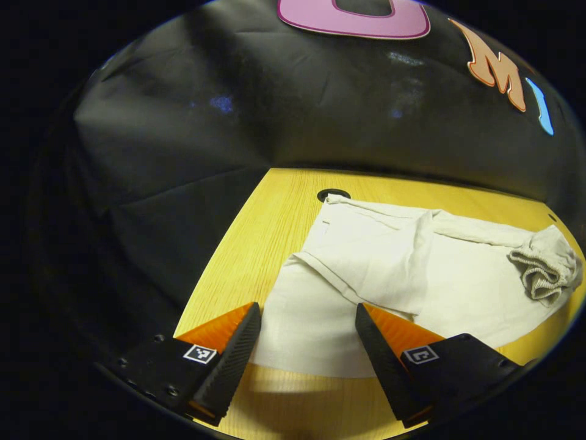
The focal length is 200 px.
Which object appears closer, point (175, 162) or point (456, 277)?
point (456, 277)

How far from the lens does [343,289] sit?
101 mm

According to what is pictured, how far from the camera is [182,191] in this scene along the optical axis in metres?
0.20

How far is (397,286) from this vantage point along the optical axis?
3.80 inches

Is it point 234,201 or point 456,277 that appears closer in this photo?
point 456,277

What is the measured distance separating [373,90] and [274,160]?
14.8cm

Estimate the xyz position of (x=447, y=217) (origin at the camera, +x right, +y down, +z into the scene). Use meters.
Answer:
(0.143, -0.004, 0.140)

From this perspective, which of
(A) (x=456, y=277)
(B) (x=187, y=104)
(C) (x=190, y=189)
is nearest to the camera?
(A) (x=456, y=277)

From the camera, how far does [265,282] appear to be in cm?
11.4

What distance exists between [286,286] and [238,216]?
97mm

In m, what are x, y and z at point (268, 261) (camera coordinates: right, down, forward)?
(-0.017, 0.032, 0.128)

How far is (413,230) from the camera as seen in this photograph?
5.24 inches

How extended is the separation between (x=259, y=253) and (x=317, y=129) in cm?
15.9

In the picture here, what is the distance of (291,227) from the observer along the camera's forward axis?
0.16 meters

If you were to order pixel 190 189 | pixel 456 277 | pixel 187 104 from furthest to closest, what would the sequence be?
1. pixel 190 189
2. pixel 187 104
3. pixel 456 277

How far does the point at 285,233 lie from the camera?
15.2 centimetres

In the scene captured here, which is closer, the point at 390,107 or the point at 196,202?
the point at 390,107

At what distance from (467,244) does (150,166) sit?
1.073 feet

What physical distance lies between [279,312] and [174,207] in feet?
0.63

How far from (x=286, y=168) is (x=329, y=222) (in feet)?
0.42

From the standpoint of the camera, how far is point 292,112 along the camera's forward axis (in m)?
0.18

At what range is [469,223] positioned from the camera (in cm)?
13.0

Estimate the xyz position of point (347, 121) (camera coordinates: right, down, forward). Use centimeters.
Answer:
(5.6, -12.1, 18.0)
